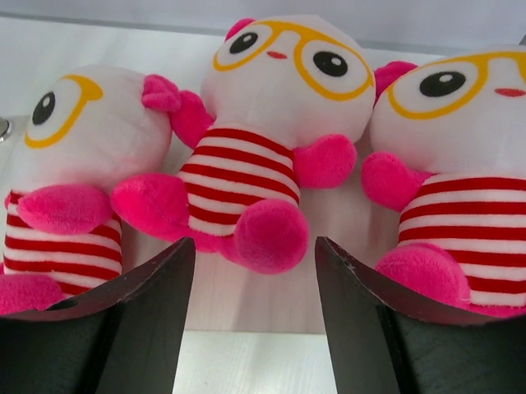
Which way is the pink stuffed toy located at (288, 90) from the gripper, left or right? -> right
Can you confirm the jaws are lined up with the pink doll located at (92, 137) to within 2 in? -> no
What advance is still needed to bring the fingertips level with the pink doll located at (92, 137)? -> about 2.3 in
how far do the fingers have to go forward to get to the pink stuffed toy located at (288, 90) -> about 3.4 in
